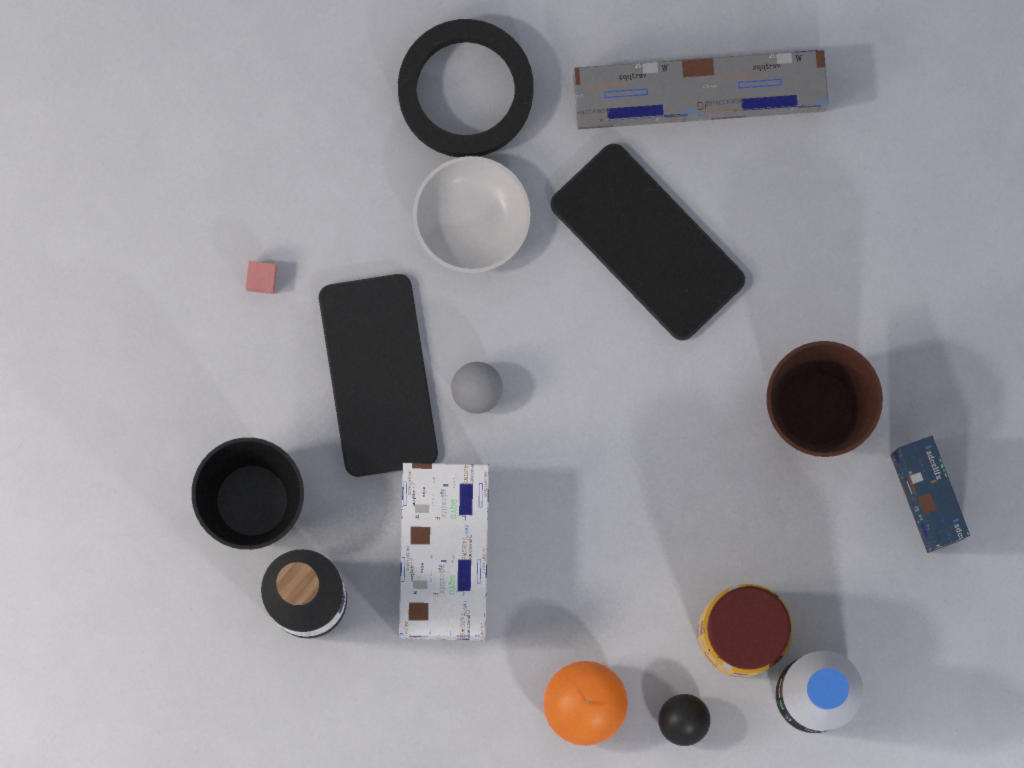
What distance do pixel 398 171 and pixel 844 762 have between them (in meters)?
0.569

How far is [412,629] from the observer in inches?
136.73

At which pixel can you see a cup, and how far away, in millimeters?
[247, 493], 3554 millimeters

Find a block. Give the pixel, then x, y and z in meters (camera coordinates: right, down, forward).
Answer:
(261, 277), at (-0.192, -0.082, 3.553)

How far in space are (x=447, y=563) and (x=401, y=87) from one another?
0.374 m

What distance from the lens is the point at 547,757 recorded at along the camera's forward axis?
3.541 m

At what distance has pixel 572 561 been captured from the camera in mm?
3555

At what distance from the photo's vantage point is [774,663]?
3.461 metres

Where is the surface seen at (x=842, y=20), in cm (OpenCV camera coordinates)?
(25.6, -28.2, 359.8)

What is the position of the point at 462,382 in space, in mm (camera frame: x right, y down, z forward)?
(-38, -1, 3531)

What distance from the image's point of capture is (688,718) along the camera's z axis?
350.5 cm

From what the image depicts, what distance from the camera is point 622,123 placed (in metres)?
3.573

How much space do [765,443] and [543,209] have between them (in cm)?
24.9

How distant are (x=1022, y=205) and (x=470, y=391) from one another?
1.486 ft

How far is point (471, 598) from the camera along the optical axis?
347.6 cm

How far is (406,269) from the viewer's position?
3.576 metres
